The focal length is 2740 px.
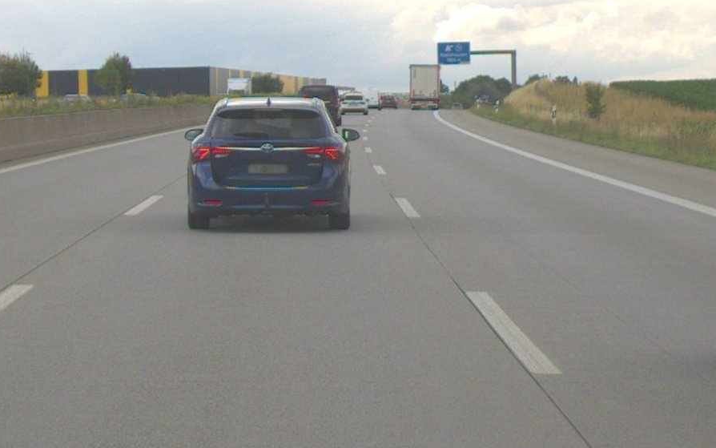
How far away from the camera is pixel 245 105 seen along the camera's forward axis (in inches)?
1111

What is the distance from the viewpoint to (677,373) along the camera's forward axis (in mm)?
14955

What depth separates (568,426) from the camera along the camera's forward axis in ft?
41.3

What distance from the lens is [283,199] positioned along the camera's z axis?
27.5 m

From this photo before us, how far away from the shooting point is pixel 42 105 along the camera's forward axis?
70.9 meters

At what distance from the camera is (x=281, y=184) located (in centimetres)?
2760

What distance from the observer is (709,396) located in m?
13.9

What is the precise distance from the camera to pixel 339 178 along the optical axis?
2766cm
